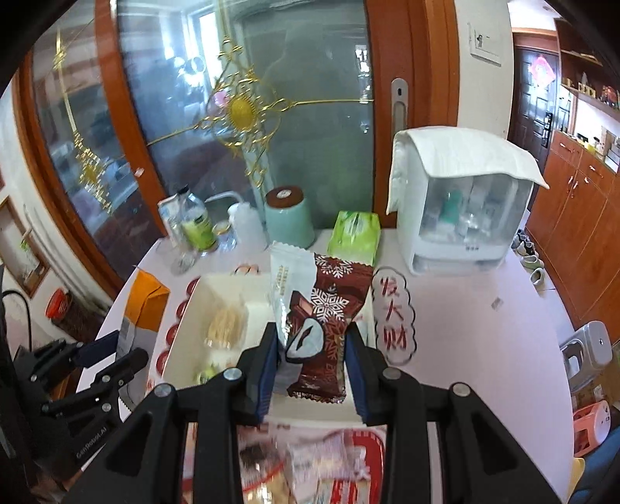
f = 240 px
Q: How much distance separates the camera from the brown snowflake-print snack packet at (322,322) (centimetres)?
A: About 11.3 centimetres.
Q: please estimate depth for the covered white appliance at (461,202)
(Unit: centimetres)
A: About 36.3 centimetres.
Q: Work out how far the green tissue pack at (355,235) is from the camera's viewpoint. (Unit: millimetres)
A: About 484 millimetres.
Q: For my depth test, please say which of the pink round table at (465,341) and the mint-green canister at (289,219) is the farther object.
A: The mint-green canister.
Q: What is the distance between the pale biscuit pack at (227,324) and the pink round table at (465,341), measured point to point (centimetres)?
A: About 44.9 centimetres.
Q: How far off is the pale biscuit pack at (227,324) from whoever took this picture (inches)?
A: About 16.2 inches.
